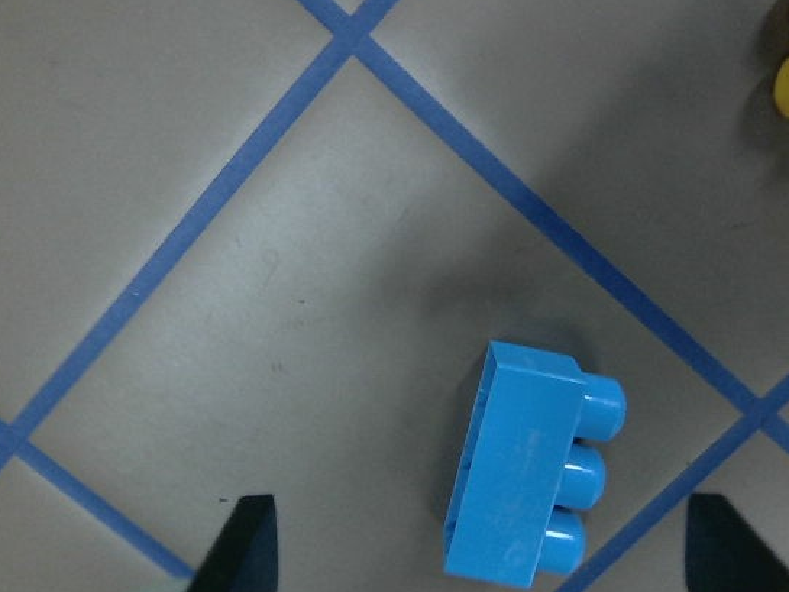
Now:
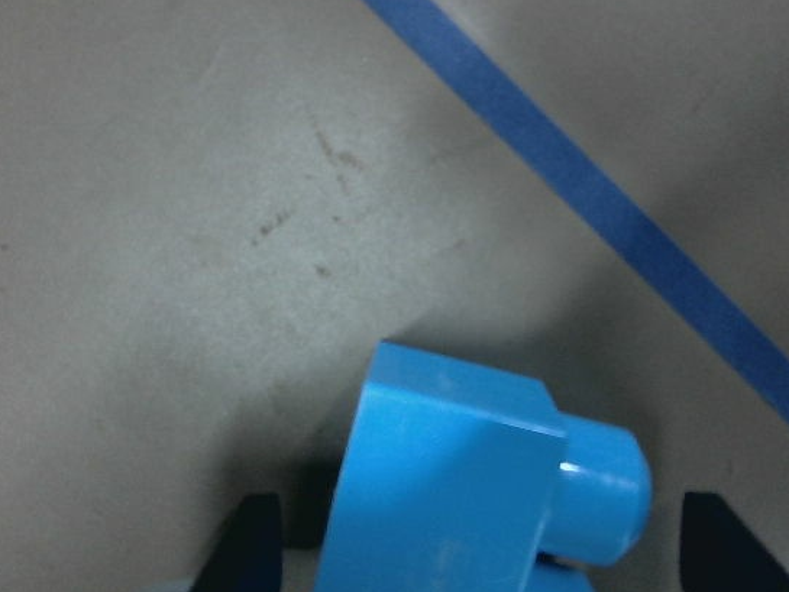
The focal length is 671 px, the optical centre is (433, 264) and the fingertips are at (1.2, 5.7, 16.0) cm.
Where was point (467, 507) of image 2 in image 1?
[543, 417]
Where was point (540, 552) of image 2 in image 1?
[575, 437]
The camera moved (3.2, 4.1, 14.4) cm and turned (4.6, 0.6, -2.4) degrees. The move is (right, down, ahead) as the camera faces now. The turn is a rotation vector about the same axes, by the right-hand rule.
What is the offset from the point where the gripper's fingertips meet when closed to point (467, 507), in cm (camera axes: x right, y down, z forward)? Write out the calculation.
In image 1: (543, 417)
Lens distortion: small
With the camera's turn undone = (543, 417) rotated by (-4.6, -0.6, 2.4) degrees = (530, 479)
Disparity in x = 530 − 467 = 63 px
Pixels from centre = 530 − 433 = 97 px
Depth = (focal length × move right − pixels from centre × move ahead) ÷ disparity = (671 × 3.2 − 97 × 14.4) ÷ 63 = (2147.2 − 1396.8) ÷ 63 = 750.4 ÷ 63 = 11.9 cm
Right of the camera = (x − centre x) × depth ÷ focal length = (467 − 433) × 11.9 ÷ 671 = 0.6 cm
Down from the camera = (y − centre y) × depth ÷ focal length = (507 − 264) × 11.9 ÷ 671 = 4.3 cm
From the fingertips = (right, down, depth) − fingertips = (0.6, 4.3, 11.9) − (1.2, 5.7, 16.0) = (-0.6, -1.4, -4.1) cm
Between the fingers? no
